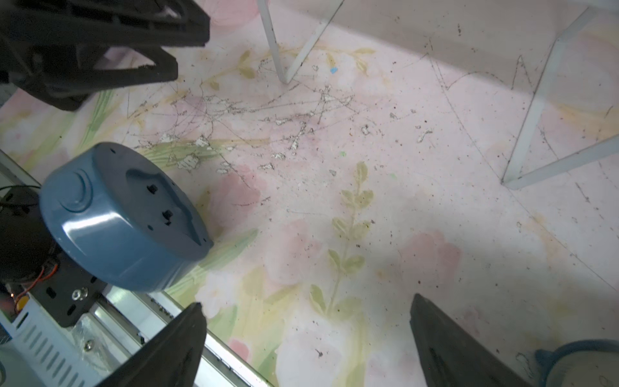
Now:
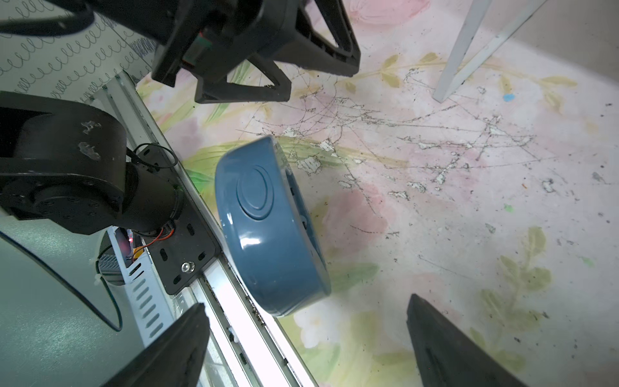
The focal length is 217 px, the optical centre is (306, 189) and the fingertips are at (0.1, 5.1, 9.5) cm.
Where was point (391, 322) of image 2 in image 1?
[273, 269]
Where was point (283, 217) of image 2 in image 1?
[104, 203]
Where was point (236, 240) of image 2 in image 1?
[67, 239]
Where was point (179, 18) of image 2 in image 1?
out of view
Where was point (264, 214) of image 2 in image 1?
[85, 206]
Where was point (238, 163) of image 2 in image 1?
[58, 171]
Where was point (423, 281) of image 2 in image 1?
[292, 228]
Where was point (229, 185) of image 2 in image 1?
[49, 192]
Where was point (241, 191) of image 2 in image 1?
[60, 193]
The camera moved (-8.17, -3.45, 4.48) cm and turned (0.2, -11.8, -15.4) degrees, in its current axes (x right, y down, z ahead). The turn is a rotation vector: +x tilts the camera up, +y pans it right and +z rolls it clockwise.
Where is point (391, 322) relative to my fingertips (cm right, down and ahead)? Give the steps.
Match in image 1: (273, 269)
Lens distortion: small
Corrected for the turn = (273, 269) rotated by (-0.2, 11.8, 15.4) degrees = (298, 263)
Parallax in x = 298 - 391 = -93 px
Pixels from centre = 298 - 306 = -8 px
Depth = (focal length * move right - pixels from centre * move ahead) / parallax = (217 * (-8.17) - (-8) * 4.48) / (-93) = (-1772.89 - (-35.84)) / (-93) = -1737.05 / (-93) = 18.7 cm
Right of the camera: about 7.3 cm
Down from the camera: about 10.8 cm
Offset = (right, down, depth) - fingertips = (7.3, 10.8, 18.7) - (0.1, 5.1, 9.5) = (7.2, 5.7, 9.2) cm
Between the fingers? no
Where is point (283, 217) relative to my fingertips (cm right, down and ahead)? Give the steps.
Match in image 1: (104, 203)
Lens distortion: small
Corrected for the turn = (104, 203) rotated by (-0.2, 11.8, 15.4) degrees = (177, 161)
Parallax in x = 177 - 283 = -106 px
Pixels from centre = 177 - 306 = -129 px
Depth = (focal length * move right - pixels from centre * move ahead) / parallax = (217 * (-8.17) - (-129) * 4.48) / (-106) = (-1772.89 - (-577.92)) / (-106) = -1194.97 / (-106) = 11.3 cm
Right of the camera = (x - centre x) * depth / focal length = (283 - 306) * 11.3 / 217 = -1.2 cm
Down from the camera = (y - centre y) * depth / focal length = (217 - 189) * 11.3 / 217 = 1.5 cm
Offset = (right, down, depth) - fingertips = (-1.2, 1.5, 11.3) - (0.1, 5.1, 9.5) = (-1.3, -3.6, 1.8) cm
Between the fingers? no
